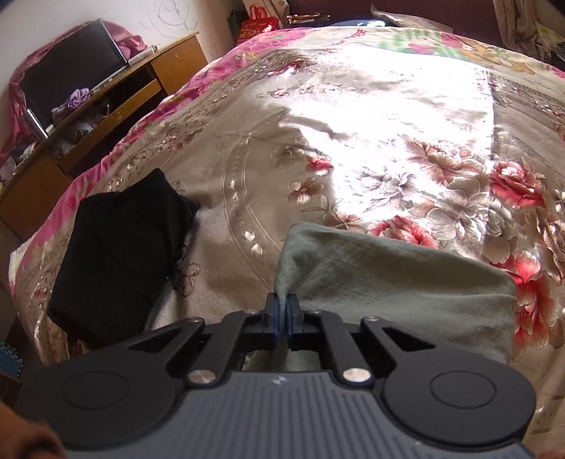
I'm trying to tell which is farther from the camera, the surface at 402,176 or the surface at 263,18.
The surface at 263,18
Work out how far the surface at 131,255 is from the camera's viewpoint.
275 millimetres
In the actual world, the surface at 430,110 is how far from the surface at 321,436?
472 millimetres
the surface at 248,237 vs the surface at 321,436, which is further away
The surface at 248,237
